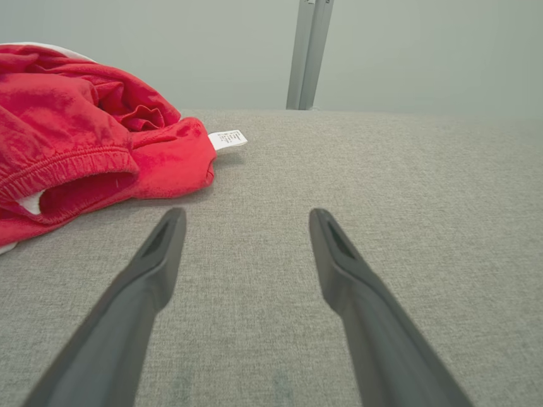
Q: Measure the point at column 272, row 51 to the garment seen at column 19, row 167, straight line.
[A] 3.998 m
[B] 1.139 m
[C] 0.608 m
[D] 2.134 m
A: C
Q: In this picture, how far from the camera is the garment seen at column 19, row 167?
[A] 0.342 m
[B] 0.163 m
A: B
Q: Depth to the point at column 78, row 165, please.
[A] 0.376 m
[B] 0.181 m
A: B
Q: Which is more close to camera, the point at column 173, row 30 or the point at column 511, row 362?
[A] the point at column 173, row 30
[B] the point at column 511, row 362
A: B
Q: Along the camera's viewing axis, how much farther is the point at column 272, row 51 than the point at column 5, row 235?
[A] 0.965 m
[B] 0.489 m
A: B
